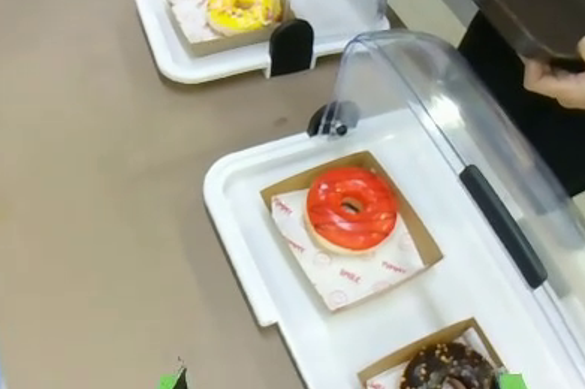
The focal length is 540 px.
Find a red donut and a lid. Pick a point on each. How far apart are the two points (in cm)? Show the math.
Red donut: at (352, 205), depth ≈ 54.1 cm
Lid: at (398, 74), depth ≈ 41.5 cm
Gap in the image plane ≈ 10.3 cm
Depth gap = 54.1 - 41.5 = 12.6 cm
Total distance = √(gap in the image plane² + depth gap²) = √(10.3² + 12.6²) = 16.3 cm
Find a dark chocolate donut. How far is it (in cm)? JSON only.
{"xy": [449, 362], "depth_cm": 45.8}
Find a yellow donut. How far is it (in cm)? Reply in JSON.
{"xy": [240, 8], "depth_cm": 64.7}
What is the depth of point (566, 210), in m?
0.391
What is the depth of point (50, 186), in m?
0.520
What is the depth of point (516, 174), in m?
0.391
